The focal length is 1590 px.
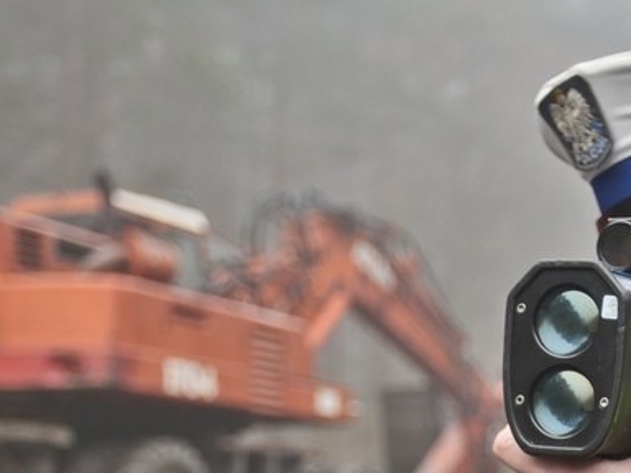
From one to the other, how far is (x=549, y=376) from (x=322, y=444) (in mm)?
27557

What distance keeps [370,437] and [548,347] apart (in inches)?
1137

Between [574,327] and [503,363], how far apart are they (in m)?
0.07

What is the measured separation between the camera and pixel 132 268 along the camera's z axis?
9.56 m

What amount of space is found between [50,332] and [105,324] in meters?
0.31

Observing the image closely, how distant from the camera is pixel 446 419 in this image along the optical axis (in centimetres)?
1454

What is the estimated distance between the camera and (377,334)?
1348 cm

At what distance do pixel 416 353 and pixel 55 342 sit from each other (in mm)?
5401

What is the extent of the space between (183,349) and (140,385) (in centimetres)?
58

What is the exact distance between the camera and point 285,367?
35.1 ft

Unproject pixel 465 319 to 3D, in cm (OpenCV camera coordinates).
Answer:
(306, 169, 3235)

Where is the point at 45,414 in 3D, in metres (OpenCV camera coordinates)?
(-1.64, 1.10, 9.91)

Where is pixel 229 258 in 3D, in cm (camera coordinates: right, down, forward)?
(-58, 16, 1102)

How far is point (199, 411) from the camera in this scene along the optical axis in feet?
32.9

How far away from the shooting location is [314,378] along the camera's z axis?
36.6ft

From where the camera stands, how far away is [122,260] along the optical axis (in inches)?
373

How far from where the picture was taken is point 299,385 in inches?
427

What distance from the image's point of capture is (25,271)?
30.3 feet
